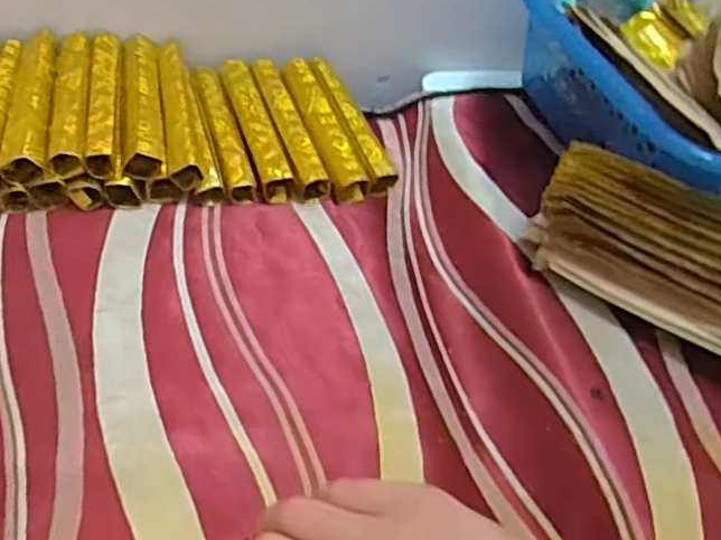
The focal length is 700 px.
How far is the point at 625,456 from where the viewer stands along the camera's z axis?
0.34m

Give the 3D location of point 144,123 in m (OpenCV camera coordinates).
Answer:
(-0.132, -0.090, 0.419)

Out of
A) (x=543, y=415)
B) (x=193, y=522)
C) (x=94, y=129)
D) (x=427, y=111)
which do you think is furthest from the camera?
(x=427, y=111)

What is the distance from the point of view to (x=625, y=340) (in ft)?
1.27

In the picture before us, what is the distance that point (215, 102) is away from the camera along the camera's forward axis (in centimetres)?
48.0

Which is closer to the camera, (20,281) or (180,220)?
(20,281)

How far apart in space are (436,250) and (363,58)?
8.46 inches

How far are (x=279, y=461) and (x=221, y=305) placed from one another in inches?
3.88

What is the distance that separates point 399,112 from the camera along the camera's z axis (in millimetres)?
535

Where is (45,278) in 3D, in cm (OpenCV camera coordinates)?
(-17.5, 0.5, 37.9)

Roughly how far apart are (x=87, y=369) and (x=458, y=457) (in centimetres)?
18.9

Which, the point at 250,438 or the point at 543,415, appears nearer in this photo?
the point at 250,438

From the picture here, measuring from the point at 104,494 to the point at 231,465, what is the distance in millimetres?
56

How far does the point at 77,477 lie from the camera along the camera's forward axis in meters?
0.30

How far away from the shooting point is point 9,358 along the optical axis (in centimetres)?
34.3

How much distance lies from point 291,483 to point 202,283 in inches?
5.10

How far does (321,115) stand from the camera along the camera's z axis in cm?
47.5

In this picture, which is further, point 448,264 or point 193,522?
point 448,264

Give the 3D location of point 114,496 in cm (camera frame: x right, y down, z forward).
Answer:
(-10.7, 9.9, 29.9)

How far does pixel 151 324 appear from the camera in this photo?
0.37 metres

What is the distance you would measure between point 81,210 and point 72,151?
39 millimetres

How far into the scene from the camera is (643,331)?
395mm

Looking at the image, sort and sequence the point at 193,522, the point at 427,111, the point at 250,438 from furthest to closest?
the point at 427,111, the point at 250,438, the point at 193,522
